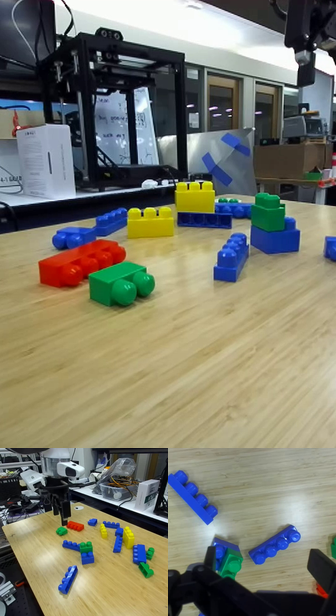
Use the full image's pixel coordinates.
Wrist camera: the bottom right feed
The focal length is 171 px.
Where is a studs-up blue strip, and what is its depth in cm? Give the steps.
Location: (274, 544)
Endpoints: (252, 560), (297, 530)
Size in the image = sqrt((297 - 252)^2 + (560 - 530)^2) = 54 px
Actual size: about 12.3 cm
Depth = focal length * actual size / size in the image = 171 * 12.3 / 54 = 39.0 cm
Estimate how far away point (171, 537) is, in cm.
40.6
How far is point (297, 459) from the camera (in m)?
0.383
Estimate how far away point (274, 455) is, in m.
0.378
